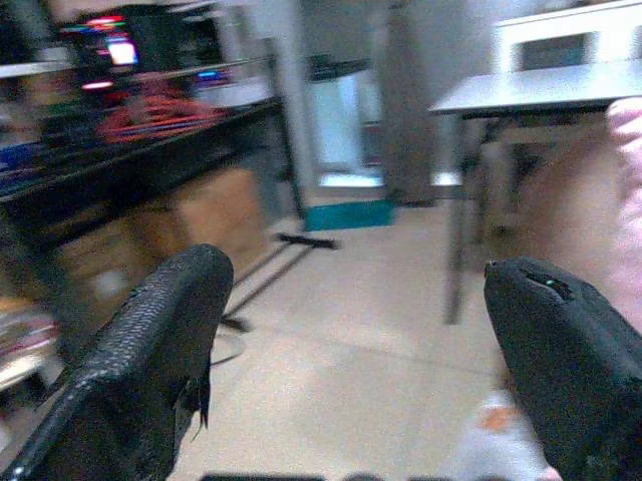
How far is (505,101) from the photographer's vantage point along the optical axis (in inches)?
38.57

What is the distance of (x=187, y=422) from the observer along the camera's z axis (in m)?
0.07

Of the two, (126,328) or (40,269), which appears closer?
(126,328)

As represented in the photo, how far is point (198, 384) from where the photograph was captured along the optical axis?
0.244ft

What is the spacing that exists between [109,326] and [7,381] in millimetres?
1249

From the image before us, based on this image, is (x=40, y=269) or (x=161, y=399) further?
(x=40, y=269)

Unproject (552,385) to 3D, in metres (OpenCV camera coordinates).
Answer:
(0.041, 0.027, 0.075)

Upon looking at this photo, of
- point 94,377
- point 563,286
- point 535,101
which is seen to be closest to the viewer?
point 94,377

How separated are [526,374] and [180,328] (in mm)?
68

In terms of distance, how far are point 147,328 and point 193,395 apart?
0.051 ft

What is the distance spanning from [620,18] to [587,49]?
0.350ft

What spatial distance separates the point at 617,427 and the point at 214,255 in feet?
0.25

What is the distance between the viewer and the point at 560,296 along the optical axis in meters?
0.08

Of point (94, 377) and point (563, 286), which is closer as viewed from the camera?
point (94, 377)

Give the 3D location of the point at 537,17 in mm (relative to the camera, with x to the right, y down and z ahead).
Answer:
(689, -729, 1344)

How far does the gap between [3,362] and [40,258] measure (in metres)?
0.27

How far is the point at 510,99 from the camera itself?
38.63 inches

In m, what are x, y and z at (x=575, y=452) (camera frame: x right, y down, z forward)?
(0.042, 0.036, 0.069)

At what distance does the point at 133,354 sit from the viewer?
6.1 cm

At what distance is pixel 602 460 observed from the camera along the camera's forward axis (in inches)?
2.53

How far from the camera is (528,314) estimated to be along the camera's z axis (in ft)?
0.27

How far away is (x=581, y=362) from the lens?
0.07 m

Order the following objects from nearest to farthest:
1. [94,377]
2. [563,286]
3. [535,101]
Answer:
1. [94,377]
2. [563,286]
3. [535,101]
